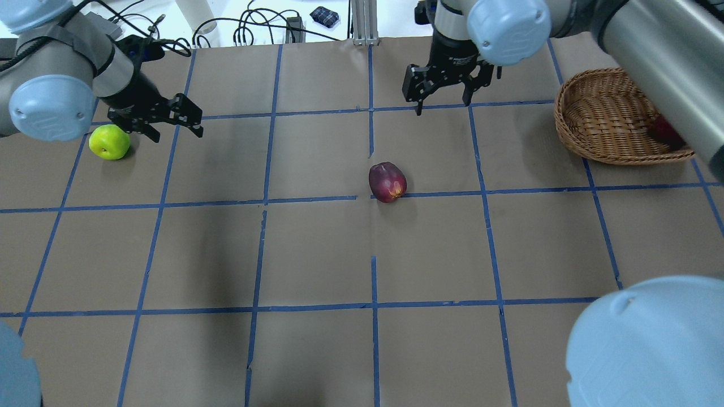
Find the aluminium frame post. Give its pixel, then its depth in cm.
(364, 24), 100.0 cm
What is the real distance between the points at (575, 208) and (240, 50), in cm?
93.5
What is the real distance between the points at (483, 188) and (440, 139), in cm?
15.7
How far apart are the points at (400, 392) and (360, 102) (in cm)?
66.1
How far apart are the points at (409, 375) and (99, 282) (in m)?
0.668
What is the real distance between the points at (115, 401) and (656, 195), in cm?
116.8
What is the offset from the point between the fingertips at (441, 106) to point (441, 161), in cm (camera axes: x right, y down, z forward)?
3.7, 8.1, 18.6
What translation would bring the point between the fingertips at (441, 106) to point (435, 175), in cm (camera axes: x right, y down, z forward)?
2.1, 11.5, 17.3
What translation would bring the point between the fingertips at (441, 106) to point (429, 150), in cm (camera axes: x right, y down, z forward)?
1.2, 5.4, 20.3
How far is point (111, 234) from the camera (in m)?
0.881
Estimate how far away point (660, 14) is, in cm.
35.8
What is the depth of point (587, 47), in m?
1.028
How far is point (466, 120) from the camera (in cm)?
95.1
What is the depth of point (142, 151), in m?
0.971
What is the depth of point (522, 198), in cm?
86.4
